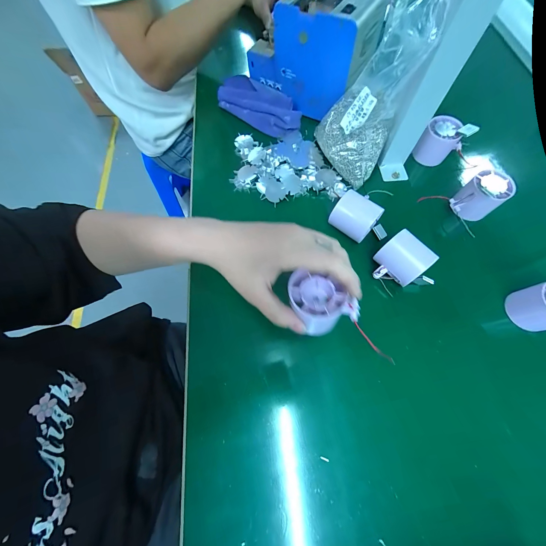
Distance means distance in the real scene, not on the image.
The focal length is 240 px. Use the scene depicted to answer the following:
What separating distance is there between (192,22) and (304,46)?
0.752 feet

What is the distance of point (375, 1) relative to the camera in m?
0.34

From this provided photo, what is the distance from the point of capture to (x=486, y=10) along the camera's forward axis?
0.774 feet

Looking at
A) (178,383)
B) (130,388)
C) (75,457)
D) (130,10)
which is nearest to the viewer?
(75,457)

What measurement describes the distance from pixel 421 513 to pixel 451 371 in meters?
0.15

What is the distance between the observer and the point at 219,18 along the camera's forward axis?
0.43 metres

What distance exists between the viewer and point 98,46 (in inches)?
18.93

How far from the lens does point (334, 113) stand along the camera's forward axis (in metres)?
0.36

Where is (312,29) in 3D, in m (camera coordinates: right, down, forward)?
(0.055, -0.340, 0.338)

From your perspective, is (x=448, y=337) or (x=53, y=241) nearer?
(x=53, y=241)

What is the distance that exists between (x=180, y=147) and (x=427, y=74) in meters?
0.59

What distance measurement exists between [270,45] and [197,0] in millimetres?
155

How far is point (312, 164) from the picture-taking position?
389 millimetres

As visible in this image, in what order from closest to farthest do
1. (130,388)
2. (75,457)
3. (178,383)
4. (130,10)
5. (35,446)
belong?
(35,446) < (75,457) < (130,388) < (178,383) < (130,10)

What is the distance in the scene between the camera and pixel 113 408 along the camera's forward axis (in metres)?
0.28

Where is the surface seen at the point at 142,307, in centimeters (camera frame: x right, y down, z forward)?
(-25.9, 6.8, 48.0)

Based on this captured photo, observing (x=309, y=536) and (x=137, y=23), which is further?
(x=137, y=23)

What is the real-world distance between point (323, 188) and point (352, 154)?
62 millimetres

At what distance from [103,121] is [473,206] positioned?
242.3 centimetres

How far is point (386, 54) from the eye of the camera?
304 mm

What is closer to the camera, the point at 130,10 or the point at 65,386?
the point at 65,386

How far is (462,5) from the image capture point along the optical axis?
0.750 ft

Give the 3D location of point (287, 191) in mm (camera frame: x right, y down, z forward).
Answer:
(22, -127, 378)
